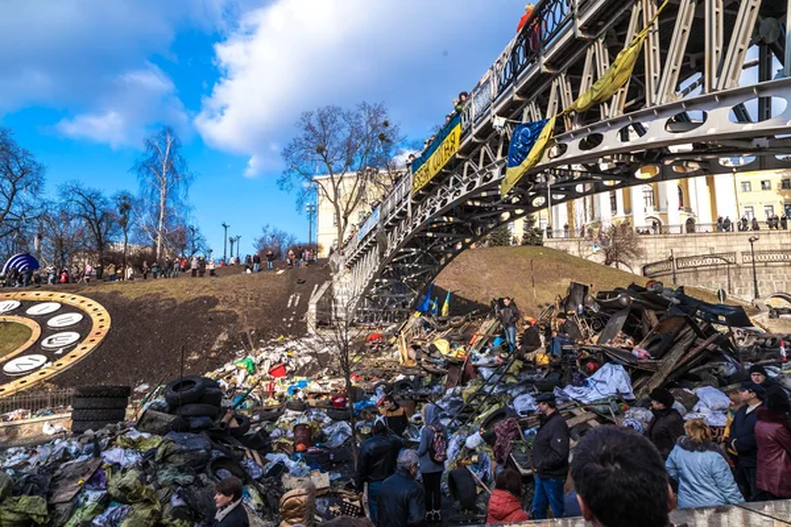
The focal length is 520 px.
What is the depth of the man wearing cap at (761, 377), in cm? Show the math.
Edge pixels: (750, 366), (771, 386)
Physical size ≈ 33.8 cm
Apparent size = sqrt((771 - 750)^2 + (386 - 366)^2) = 29 px
Distance = focal length * physical size / apparent size = 520 * 33.8 / 29 = 606.1 cm
